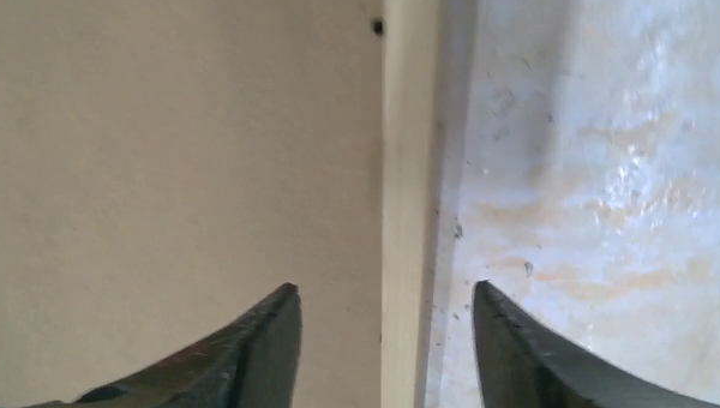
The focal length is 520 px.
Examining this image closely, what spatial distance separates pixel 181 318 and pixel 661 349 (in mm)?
214

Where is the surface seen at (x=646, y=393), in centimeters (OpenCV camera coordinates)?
(4.1, 2.7, 7.1)

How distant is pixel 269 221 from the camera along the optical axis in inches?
8.31

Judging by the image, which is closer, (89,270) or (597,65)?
(597,65)

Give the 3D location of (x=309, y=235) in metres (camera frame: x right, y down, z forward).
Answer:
(-0.020, 0.013, 0.209)

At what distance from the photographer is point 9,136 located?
0.759ft

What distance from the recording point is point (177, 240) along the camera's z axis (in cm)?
23.1

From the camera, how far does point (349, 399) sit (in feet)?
0.83

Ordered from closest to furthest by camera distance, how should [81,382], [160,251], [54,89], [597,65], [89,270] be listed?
1. [597,65]
2. [54,89]
3. [160,251]
4. [89,270]
5. [81,382]

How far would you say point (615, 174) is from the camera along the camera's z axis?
16.5 centimetres

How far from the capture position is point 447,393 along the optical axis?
23.7 cm

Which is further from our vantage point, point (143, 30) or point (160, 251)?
point (160, 251)

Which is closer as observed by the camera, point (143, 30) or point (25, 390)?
point (143, 30)

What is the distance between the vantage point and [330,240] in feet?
0.68

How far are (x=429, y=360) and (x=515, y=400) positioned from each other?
139 mm

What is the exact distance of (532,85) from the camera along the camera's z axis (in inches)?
6.30

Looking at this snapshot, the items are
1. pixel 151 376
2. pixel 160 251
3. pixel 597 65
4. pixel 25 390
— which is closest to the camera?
pixel 151 376

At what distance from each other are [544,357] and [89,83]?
19.2 cm

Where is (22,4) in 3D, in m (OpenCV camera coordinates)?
(-0.121, -0.072, 0.196)

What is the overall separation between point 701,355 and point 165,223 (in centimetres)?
22.3

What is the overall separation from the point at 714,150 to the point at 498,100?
6.8cm

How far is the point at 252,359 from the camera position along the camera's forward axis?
0.317ft

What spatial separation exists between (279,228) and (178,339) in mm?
98
